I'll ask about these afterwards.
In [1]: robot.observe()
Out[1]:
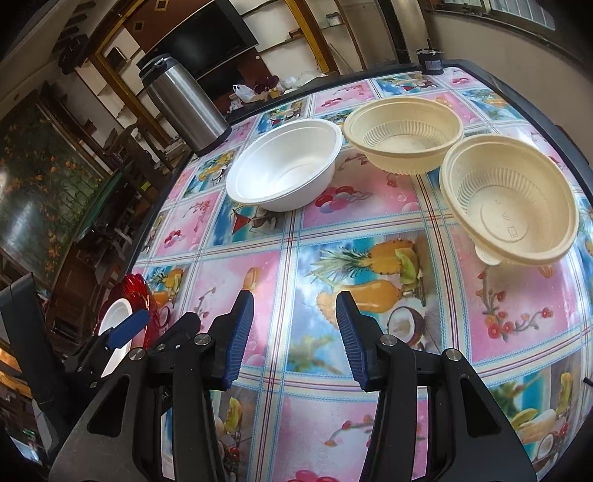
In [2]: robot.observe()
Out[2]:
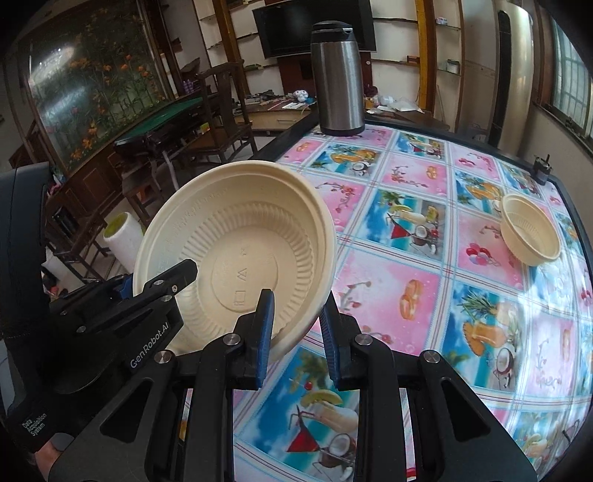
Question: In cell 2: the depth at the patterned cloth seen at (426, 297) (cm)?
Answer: 23.2

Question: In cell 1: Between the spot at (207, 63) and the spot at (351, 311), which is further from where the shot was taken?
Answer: spot at (207, 63)

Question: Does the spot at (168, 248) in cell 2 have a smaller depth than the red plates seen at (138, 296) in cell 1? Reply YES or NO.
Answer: YES

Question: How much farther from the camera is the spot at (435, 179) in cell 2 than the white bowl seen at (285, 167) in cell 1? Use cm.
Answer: 5.3

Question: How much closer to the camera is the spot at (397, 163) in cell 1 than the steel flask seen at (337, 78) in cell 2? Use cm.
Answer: 23.3

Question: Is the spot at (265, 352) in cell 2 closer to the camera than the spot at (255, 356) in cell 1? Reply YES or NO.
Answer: YES

